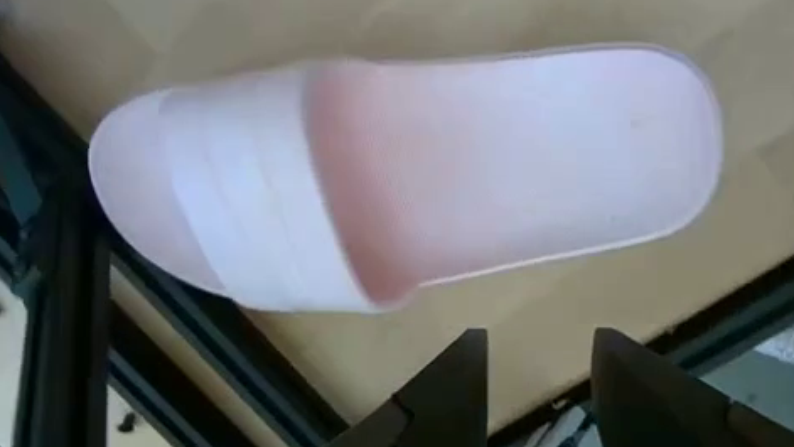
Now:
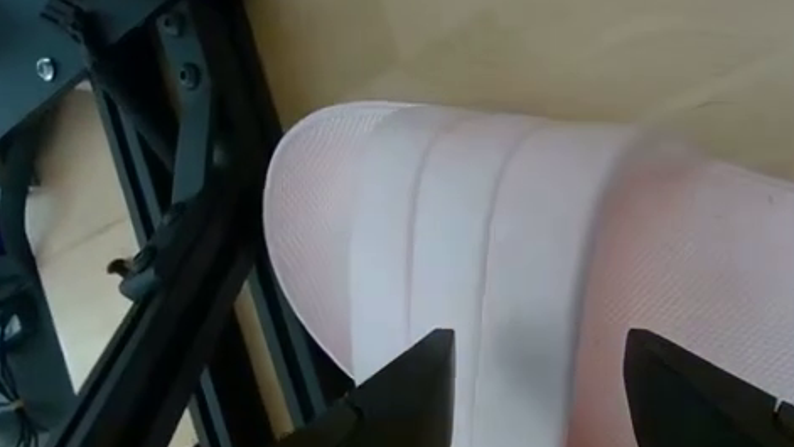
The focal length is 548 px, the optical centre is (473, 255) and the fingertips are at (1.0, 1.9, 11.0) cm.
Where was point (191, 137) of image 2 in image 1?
[10, 169]
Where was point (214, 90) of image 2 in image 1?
[10, 125]
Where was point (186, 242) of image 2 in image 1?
[51, 242]
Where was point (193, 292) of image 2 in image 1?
[74, 287]
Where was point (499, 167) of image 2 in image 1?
[246, 113]
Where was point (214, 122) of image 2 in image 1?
[24, 150]
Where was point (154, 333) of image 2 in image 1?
[58, 328]
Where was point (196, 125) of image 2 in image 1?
[9, 158]
